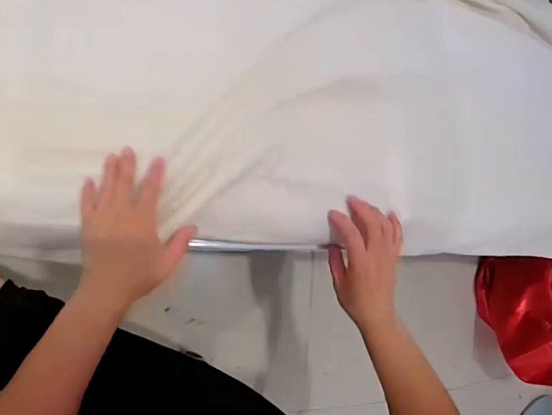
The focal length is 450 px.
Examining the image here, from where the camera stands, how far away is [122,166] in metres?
0.466

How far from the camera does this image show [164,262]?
43.9cm

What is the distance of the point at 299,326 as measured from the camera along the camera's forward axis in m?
0.952

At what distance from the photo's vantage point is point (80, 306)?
384 millimetres

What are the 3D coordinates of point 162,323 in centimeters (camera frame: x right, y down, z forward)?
(-22.2, 23.5, 85.7)

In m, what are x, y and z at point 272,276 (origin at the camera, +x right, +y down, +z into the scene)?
(-0.005, 0.145, 0.940)

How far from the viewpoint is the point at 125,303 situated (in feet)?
1.309

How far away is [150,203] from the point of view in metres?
0.451

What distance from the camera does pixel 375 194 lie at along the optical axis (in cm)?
56.5

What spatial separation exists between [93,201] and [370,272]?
326 mm

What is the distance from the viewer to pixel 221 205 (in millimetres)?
506

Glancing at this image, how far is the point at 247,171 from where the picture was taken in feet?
1.674

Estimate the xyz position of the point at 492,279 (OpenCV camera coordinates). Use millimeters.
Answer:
(582, 187, 1069)
